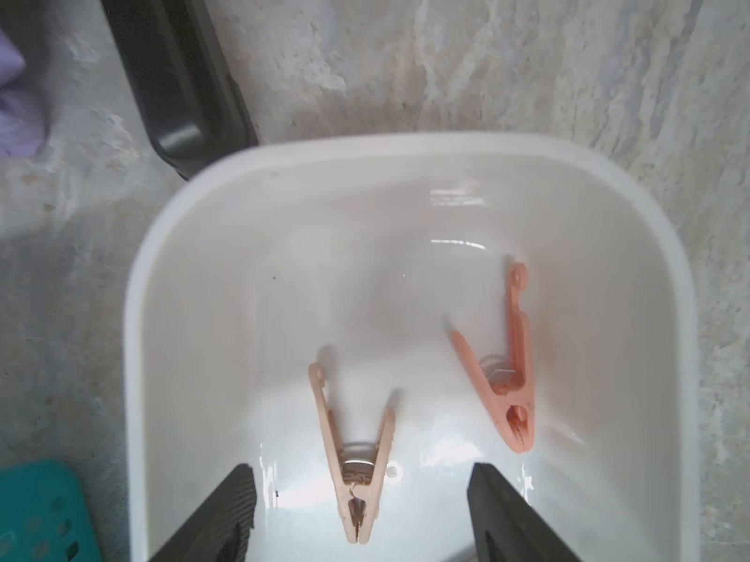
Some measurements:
Q: Shifting the salmon clothespin at (509, 384) which way, left or right in the camera view, would widen the horizontal gap between it and the peach-tan clothespin at (357, 490)?
A: right
Q: If the photo were rotated 180 degrees, which side of the peach-tan clothespin at (357, 490) would the salmon clothespin at (509, 384) be on, right or left?
A: left
